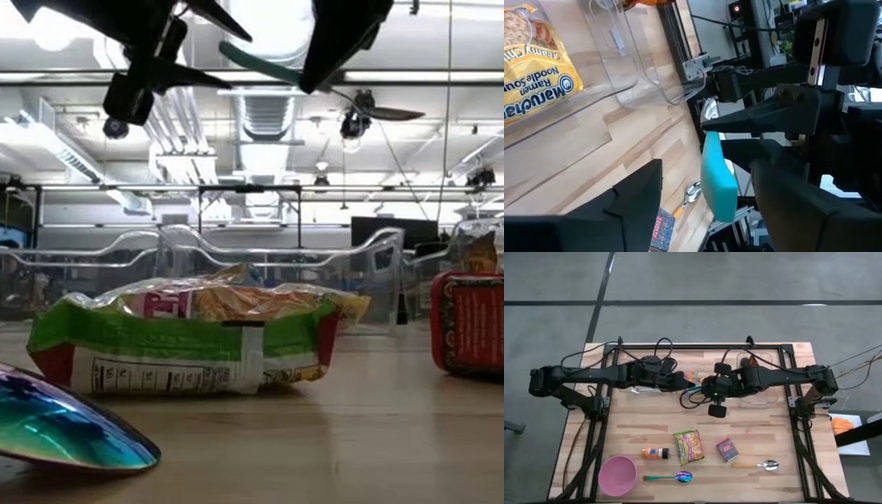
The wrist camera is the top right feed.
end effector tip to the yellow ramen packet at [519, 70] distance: 22.5 cm
